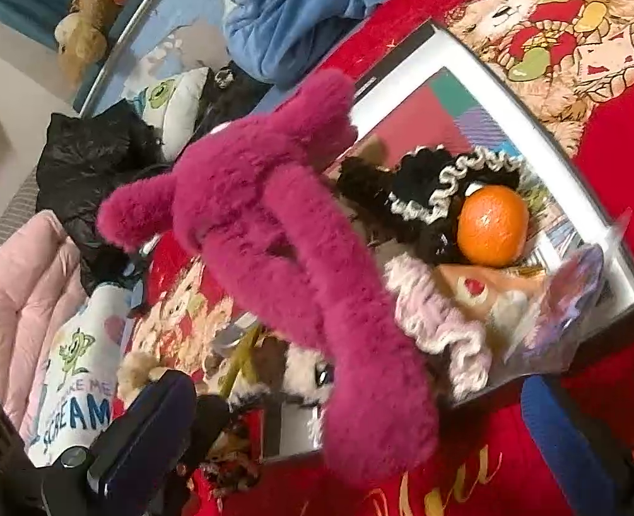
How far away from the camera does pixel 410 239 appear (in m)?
0.202

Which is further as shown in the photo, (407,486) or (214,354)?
(214,354)

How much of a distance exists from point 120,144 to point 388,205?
1175 millimetres

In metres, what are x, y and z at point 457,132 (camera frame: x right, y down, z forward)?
(0.098, -0.089, 0.251)

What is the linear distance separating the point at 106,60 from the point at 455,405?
149.6 centimetres

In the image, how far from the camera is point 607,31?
170 millimetres

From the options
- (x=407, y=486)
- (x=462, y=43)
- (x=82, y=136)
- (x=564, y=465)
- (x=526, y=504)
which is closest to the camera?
(x=564, y=465)

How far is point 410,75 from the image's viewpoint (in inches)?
12.94

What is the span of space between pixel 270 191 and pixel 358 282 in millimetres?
64

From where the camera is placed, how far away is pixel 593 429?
6.5cm

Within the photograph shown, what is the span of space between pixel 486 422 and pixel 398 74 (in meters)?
0.310

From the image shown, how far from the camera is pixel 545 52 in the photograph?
0.218m

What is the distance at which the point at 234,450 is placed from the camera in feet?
0.943

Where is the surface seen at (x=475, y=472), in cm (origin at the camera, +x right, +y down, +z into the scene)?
(6.7, 9.4, 14.1)

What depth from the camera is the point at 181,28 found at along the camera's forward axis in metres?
1.081

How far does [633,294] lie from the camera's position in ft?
0.326

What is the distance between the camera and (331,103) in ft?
0.623

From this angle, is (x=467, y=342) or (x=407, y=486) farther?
(x=407, y=486)

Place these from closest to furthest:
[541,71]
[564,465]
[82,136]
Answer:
[564,465]
[541,71]
[82,136]

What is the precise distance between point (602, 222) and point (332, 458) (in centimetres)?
14.0

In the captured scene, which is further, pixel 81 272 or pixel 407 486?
pixel 81 272

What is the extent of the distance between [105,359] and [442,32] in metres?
0.848

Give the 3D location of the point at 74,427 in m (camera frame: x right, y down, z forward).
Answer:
(-0.479, 0.321, 0.595)
